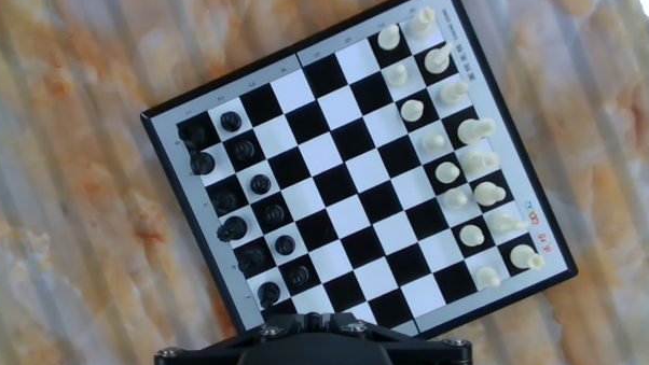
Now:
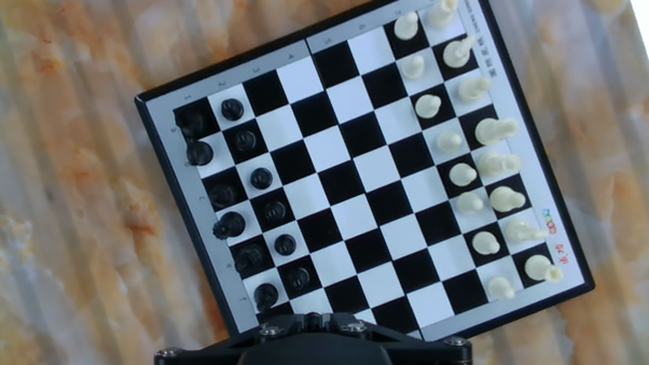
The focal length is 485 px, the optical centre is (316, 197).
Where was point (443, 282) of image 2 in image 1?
[434, 274]
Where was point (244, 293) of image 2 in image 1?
[248, 292]
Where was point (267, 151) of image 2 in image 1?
[265, 158]
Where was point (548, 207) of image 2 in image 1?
[529, 199]
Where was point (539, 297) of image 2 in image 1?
[525, 284]
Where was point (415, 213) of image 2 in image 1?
[405, 210]
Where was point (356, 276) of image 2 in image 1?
[352, 271]
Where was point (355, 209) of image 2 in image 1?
[349, 209]
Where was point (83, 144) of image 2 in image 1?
[94, 160]
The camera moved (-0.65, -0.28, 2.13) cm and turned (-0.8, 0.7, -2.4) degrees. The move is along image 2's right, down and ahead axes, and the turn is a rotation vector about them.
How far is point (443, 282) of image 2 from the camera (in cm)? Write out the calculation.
Same point in image 1: (434, 274)
Lens distortion: small
Corrected for the turn = (434, 274) rotated by (0.8, -0.7, 2.4) degrees = (424, 272)
Disparity in x = 424 − 443 = -19 px
Pixels from centre = 424 − 316 = 108 px
Depth = (focal length × move right − pixels from centre × move ahead) ÷ disparity = (485 × (-0.65) − 108 × 2.13) ÷ (-19) = (-315.25 − 230.04) ÷ (-19) = -545.29 ÷ (-19) = 28.7 cm
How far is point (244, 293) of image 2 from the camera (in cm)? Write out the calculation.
Same point in image 1: (248, 292)
Lens distortion: small
Corrected for the turn = (248, 292) rotated by (0.8, -0.7, 2.4) degrees = (238, 282)
Disparity in y = 282 − 293 = -11 px
Pixels from centre = 282 − 197 = 85 px
Depth = (focal length × move down − pixels from centre × move ahead) ÷ disparity = (485 × (-0.28) − 85 × 2.13) ÷ (-11) = (-135.8 − 181.05) ÷ (-11) = -316.85 ÷ (-11) = 28.8 cm
